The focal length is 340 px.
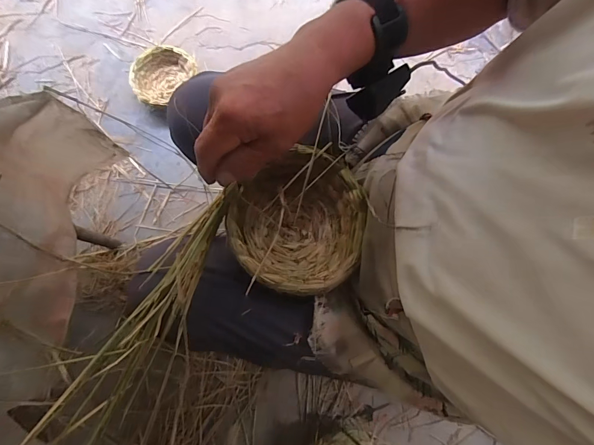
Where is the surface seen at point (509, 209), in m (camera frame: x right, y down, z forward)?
(0.155, -0.010, 0.247)

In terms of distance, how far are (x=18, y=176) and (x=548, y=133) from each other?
68.7 centimetres

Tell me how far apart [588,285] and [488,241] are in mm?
65

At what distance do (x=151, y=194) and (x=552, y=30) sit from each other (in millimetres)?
872

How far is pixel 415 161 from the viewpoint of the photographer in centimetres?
32.9

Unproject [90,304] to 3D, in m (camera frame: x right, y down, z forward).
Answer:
(-0.509, 0.201, 0.837)

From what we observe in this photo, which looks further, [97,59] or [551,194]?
[97,59]

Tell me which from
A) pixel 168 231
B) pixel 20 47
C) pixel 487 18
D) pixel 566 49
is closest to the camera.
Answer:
pixel 566 49

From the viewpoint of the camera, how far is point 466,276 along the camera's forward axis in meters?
0.27

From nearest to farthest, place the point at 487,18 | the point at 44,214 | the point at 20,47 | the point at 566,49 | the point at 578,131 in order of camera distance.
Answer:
the point at 578,131 → the point at 566,49 → the point at 487,18 → the point at 44,214 → the point at 20,47

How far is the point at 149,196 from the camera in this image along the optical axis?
908 mm

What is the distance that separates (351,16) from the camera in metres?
0.28

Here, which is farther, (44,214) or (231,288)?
(44,214)

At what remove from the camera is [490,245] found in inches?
10.01

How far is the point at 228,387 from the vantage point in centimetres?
81.5

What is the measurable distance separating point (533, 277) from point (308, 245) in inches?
9.87

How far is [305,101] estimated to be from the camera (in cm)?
27.3

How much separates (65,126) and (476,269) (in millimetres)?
613

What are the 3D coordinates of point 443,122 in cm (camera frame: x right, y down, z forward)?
(14.6, -9.9, 33.9)

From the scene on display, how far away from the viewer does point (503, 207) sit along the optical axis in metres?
0.25

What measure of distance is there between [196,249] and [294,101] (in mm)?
182

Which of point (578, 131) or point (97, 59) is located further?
point (97, 59)

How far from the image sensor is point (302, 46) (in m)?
0.28
